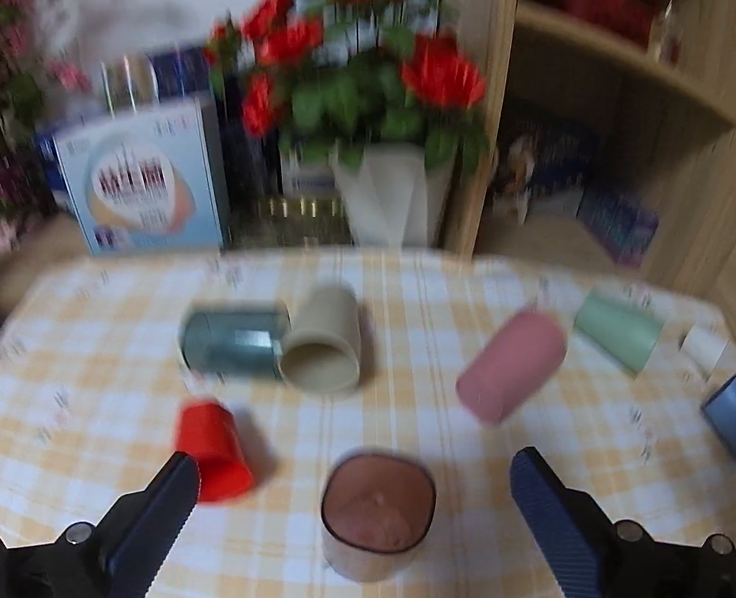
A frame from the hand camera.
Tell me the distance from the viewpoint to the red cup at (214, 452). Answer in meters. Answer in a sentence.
Relative to the camera, the red cup at (214, 452) sits at a depth of 0.234 m.
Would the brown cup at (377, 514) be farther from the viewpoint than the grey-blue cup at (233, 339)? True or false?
false
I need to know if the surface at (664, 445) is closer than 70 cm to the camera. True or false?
true
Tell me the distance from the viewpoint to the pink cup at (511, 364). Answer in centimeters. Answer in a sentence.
The distance between the lens and the pink cup at (511, 364) is 31.7 cm.
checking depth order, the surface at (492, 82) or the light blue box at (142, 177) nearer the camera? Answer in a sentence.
Comparing how far the surface at (492, 82) and the light blue box at (142, 177) are from the camera, the nearer is the surface at (492, 82).
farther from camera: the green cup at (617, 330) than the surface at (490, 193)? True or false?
false
